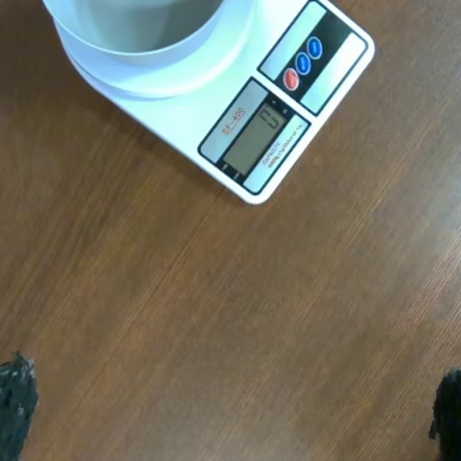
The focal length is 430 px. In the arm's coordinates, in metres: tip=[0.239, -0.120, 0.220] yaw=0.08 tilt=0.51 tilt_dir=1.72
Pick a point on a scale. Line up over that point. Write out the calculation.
Scale: at (237, 103)
Spot straight below the gripper: (252, 298)
Gap right in the picture ≈ -0.012 m
Gap up in the picture ≈ 0.140 m
Picture right, in the arm's axes = (cos(yaw), sin(yaw)) = (cos(0.08), sin(0.08)) = (0.997, 0.080)
Picture up, in the arm's axes = (-sin(yaw), cos(yaw)) = (-0.080, 0.997)
Move = gap right × picture right + gap up × picture up = -0.012 × (0.997, 0.080) + 0.140 × (-0.080, 0.997) = (-0.023, 0.139) m
Goal = tip + move = (0.239, -0.120) + (-0.023, 0.139) = (0.216, 0.019) m
Distance to move = √((-0.023)² + 0.139²) = 0.141 m
Lined up before the move (within 0.02 m)? 0.141 ≥ 0.02, so no
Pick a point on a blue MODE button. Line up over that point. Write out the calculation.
Blue MODE button: at (313, 45)
Spot straight below the gripper: (252, 298)
Gap right in the picture ≈ 0.043 m
Gap up in the picture ≈ 0.185 m
Picture right, in the arm's axes = (cos(yaw), sin(yaw)) = (cos(0.08), sin(0.08)) = (0.997, 0.080)
Picture up, in the arm's axes = (-sin(yaw), cos(yaw)) = (-0.080, 0.997)
Move = gap right × picture right + gap up × picture up = 0.043 × (0.997, 0.080) + 0.185 × (-0.080, 0.997) = (0.028, 0.188) m
Goal = tip + move = (0.239, -0.120) + (0.028, 0.188) = (0.267, 0.068) m
Distance to move = √(0.028² + 0.188²) = 0.190 m
Lined up before the move (within 0.02 m)? 0.190 ≥ 0.02, so no
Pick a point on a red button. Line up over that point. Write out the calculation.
Red button: at (289, 78)
Spot straight below the gripper: (252, 298)
Gap right in the picture ≈ 0.026 m
Gap up in the picture ≈ 0.160 m
Picture right, in the arm's axes = (cos(yaw), sin(yaw)) = (cos(0.08), sin(0.08)) = (0.997, 0.080)
Picture up, in the arm's axes = (-sin(yaw), cos(yaw)) = (-0.080, 0.997)
Move = gap right × picture right + gap up × picture up = 0.026 × (0.997, 0.080) + 0.160 × (-0.080, 0.997) = (0.013, 0.162) m
Goal = tip + move = (0.239, -0.120) + (0.013, 0.162) = (0.252, 0.042) m
Distance to move = √(0.013² + 0.162²) = 0.163 m
Lined up before the move (within 0.02 m)? 0.163 ≥ 0.02, so no
